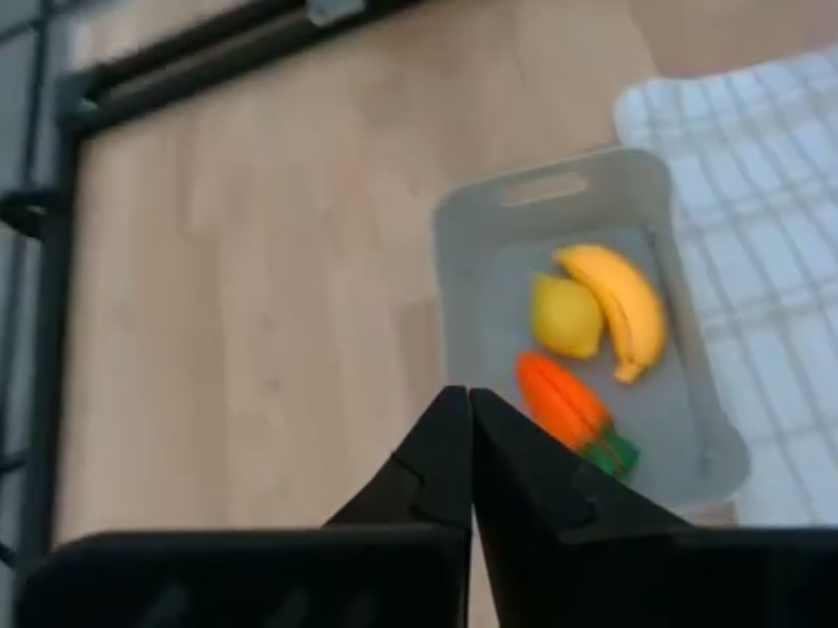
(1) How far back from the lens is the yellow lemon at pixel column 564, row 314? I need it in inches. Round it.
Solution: Roughly 13 in.
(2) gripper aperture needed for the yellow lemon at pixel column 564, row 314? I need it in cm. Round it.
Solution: 4 cm
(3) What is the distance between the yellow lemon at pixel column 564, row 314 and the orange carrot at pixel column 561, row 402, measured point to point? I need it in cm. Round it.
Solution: Approximately 5 cm.
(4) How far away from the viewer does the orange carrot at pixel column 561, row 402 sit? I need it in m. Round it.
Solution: It's roughly 0.32 m from the lens.
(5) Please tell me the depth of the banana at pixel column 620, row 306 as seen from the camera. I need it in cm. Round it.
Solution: Around 32 cm.
